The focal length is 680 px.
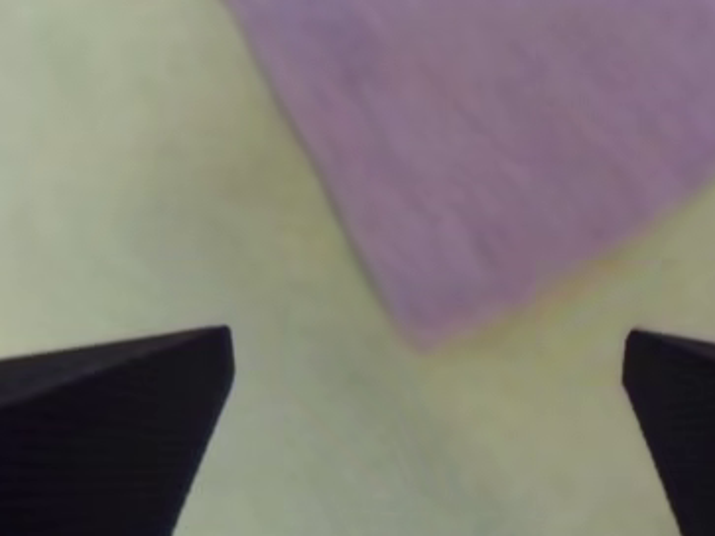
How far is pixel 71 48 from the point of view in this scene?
0.529ft

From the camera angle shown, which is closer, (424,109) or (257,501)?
(424,109)

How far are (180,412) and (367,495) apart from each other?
100 mm

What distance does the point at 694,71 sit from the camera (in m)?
0.159

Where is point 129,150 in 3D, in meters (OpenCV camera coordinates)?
(-0.059, -0.029, 0.166)

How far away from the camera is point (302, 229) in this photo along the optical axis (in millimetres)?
169

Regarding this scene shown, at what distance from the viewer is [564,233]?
0.168 m

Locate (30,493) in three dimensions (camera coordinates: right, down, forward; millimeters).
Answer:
(-34, 24, 61)

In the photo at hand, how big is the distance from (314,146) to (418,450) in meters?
0.085

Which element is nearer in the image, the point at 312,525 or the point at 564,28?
the point at 564,28

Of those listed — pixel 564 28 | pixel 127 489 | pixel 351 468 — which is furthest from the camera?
pixel 351 468

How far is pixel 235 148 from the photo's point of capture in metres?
0.165

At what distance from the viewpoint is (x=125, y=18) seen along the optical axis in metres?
0.160

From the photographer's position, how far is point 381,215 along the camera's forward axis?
16.8 centimetres

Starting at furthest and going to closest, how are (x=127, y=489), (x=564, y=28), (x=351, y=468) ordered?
(x=351, y=468) → (x=564, y=28) → (x=127, y=489)

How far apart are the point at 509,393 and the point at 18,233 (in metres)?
0.139

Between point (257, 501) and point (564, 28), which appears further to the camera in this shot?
point (257, 501)

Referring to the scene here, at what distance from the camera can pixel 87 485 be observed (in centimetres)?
7.2

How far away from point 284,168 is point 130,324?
2.33 inches

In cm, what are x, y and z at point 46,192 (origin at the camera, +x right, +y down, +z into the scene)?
(-8.4, -1.8, 16.9)

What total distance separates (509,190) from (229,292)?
0.075 m

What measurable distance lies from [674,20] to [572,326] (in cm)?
8.6

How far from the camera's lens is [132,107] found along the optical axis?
6.45 inches
